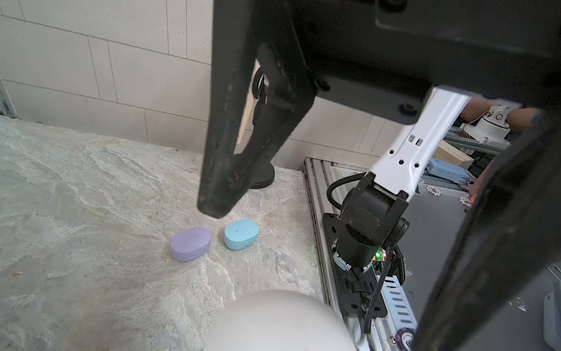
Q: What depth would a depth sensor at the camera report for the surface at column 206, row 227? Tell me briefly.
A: 39.2cm.
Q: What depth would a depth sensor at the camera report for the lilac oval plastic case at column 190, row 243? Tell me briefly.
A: 36.4cm.
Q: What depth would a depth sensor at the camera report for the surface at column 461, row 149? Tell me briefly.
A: 107.1cm.
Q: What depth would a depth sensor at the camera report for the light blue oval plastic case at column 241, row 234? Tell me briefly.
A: 39.9cm.
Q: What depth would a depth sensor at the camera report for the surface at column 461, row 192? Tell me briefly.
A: 72.8cm.
